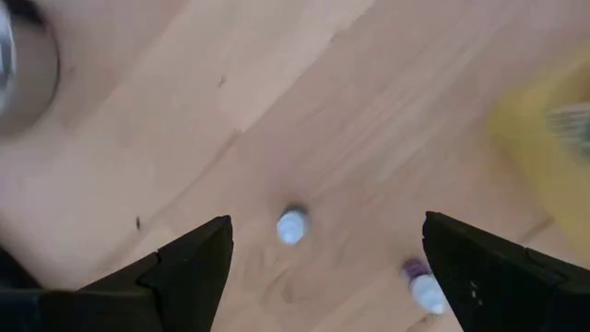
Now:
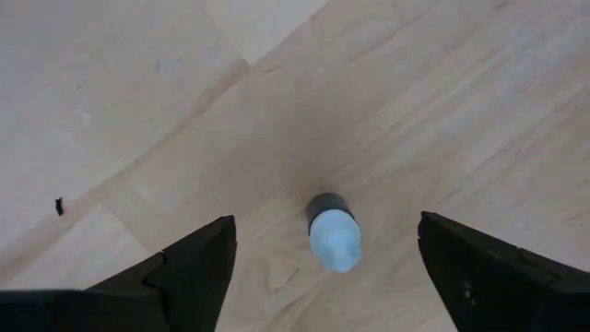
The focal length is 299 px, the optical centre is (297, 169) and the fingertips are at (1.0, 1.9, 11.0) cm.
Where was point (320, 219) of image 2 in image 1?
[287, 216]
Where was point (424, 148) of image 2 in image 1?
[353, 168]
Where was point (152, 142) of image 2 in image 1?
[190, 181]
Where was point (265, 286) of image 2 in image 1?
[262, 265]
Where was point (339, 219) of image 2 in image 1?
[300, 216]
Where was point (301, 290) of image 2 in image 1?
[285, 266]
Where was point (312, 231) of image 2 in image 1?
[282, 223]
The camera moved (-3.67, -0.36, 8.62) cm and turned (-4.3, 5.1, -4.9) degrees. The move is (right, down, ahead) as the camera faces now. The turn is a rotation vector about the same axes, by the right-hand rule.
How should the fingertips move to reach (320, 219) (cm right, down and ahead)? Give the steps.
In image 1: (287, 216)
Lens distortion: small
Without the rotation = (287, 216) rotated by (4.3, -5.1, 4.9) degrees = (257, 191)
Shift in x = 257 - 320 = -63 px
Pixels from centre = 257 - 297 = -40 px
Depth = (focal length * move right - pixels from centre * move ahead) / shift = (299 * (-3.67) - (-40) * 8.62) / (-63) = (-1097.33 - (-344.8)) / (-63) = -752.53 / (-63) = 11.9 cm
Right of the camera = (x - centre x) * depth / focal length = (320 - 297) * 11.9 / 299 = 0.9 cm
Down from the camera = (y - centre y) * depth / focal length = (219 - 169) * 11.9 / 299 = 2.0 cm
Offset = (right, down, depth) - fingertips = (0.9, 2.0, 11.9) - (1.0, 1.9, 11.0) = (-0.1, 0.1, 0.9) cm
Is that point where the fingertips would close? maybe
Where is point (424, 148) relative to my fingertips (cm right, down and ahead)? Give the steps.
In image 1: (353, 168)
Lens distortion: small
Without the rotation = (353, 168) rotated by (4.3, -5.1, 4.9) degrees = (327, 149)
Shift in x = 327 - 424 = -97 px
Pixels from centre = 327 - 297 = 30 px
Depth = (focal length * move right - pixels from centre * move ahead) / shift = (299 * (-3.67) - 30 * 8.62) / (-97) = (-1097.33 - 258.6) / (-97) = -1355.93 / (-97) = 14.0 cm
Right of the camera = (x - centre x) * depth / focal length = (424 - 297) * 14.0 / 299 = 5.9 cm
Down from the camera = (y - centre y) * depth / focal length = (148 - 169) * 14.0 / 299 = -1.0 cm
Offset = (right, down, depth) - fingertips = (5.9, -1.0, 14.0) - (1.0, 1.9, 11.0) = (4.9, -2.9, 3.0) cm
Is that point where the fingertips would close? no
